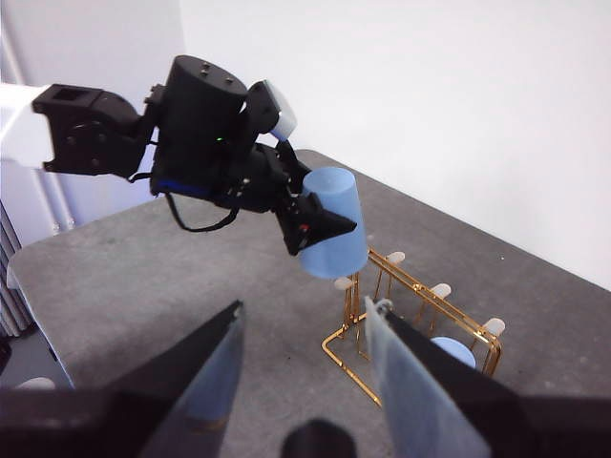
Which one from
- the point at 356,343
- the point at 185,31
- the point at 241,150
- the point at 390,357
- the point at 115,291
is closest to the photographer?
the point at 390,357

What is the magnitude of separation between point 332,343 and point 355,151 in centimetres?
57.4

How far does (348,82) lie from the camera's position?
101.2 centimetres

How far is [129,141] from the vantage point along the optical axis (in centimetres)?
34.5

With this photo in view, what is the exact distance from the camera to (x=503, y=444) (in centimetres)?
6.3

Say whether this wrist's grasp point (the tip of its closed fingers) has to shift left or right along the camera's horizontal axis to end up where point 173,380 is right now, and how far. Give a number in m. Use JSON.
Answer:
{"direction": "left", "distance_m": 0.026}

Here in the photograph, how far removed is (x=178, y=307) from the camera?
2.362 feet

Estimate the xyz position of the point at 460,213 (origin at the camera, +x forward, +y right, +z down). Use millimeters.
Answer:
(945, 323, -31)

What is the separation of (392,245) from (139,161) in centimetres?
60.1

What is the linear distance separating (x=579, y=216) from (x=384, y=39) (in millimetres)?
507

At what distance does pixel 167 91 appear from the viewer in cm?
33.7

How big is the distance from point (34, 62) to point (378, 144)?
0.929m

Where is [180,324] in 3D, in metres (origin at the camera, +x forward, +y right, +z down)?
(0.689, -0.211, 0.156)

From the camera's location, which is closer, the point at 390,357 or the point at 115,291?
the point at 390,357

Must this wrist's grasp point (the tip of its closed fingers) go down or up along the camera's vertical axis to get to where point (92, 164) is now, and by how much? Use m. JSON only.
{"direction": "up", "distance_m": 0.077}

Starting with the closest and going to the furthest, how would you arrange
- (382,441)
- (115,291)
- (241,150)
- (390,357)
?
1. (390,357)
2. (241,150)
3. (382,441)
4. (115,291)

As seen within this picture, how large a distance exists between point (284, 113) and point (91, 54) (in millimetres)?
1123

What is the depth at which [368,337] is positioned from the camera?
0.426 ft

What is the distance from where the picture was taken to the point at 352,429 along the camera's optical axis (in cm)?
55.5

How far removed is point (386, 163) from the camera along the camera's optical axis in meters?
1.041

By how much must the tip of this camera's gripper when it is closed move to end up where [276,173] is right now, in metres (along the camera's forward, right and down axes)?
(0.262, -0.034, -0.076)

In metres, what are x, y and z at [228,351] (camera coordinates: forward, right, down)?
(0.107, -0.021, 0.031)

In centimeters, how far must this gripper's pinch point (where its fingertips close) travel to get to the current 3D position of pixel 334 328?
57.5

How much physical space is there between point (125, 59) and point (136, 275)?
80.5 centimetres

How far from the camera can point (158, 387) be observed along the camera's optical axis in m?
0.079

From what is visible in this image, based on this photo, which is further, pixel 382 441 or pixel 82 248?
pixel 82 248
